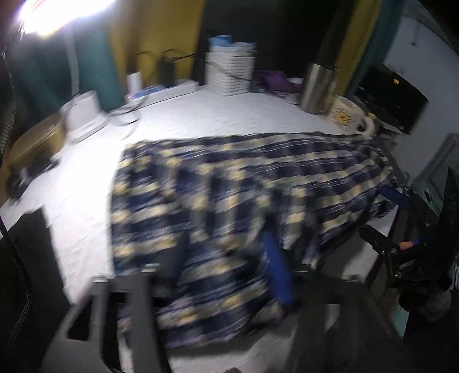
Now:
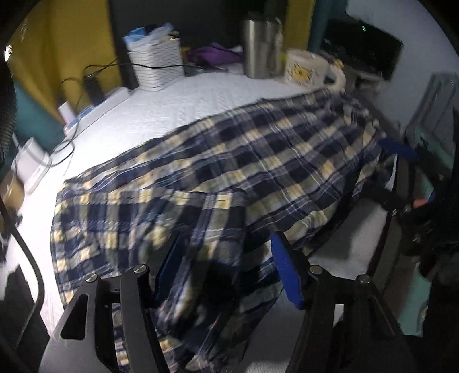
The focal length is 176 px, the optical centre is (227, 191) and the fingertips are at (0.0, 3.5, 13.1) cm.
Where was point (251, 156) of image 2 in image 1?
[311, 170]
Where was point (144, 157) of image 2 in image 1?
[231, 146]
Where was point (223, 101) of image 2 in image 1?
[282, 122]
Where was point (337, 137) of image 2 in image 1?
[364, 171]
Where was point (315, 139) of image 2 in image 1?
[350, 169]
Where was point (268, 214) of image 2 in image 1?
[322, 208]
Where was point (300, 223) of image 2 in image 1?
[343, 215]
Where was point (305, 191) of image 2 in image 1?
[343, 200]
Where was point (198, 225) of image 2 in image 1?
[285, 202]
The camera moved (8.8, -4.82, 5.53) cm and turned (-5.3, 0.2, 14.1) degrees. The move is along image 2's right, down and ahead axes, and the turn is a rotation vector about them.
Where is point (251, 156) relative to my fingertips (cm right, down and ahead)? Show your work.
Match in image 1: (311, 170)
Lens distortion: too large to triangulate
Depth by eye ≈ 19.1 cm
Right of the camera = (x − centre x) × depth / focal length = (251 − 227) × 19.1 / 176 = 2.6 cm
Down from the camera = (y − centre y) × depth / focal length = (156 − 191) × 19.1 / 176 = -3.8 cm
From the fingertips = (right, down, depth) − fingertips = (2.6, -3.8, 19.1) − (0.0, 3.5, 13.1) = (2.6, -7.3, 6.0) cm
Is that point where the fingertips would close? no
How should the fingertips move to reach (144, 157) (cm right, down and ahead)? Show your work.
Match in image 1: (231, 146)
Lens distortion: too large to triangulate
Depth by eye ≈ 19.7 cm
Right of the camera ≈ -10.2 cm
Down from the camera ≈ -4.1 cm
From the fingertips = (right, down, depth) − fingertips = (-10.2, -4.1, 19.7) − (0.0, 3.5, 13.1) = (-10.2, -7.6, 6.6) cm
Is that point where the fingertips would close? no
